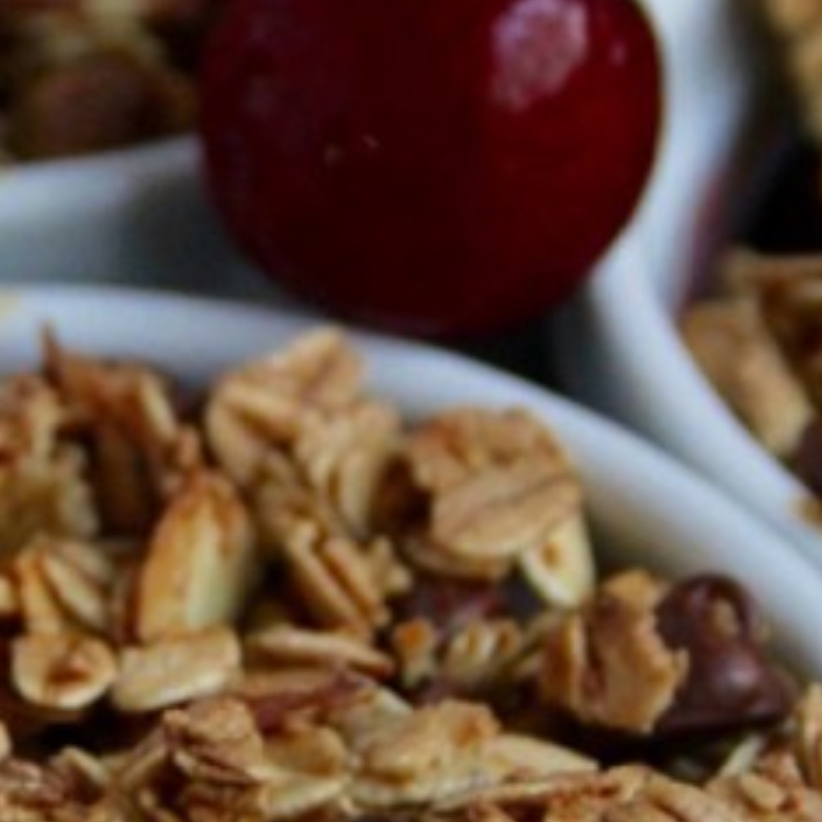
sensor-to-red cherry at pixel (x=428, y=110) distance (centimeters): 35.4
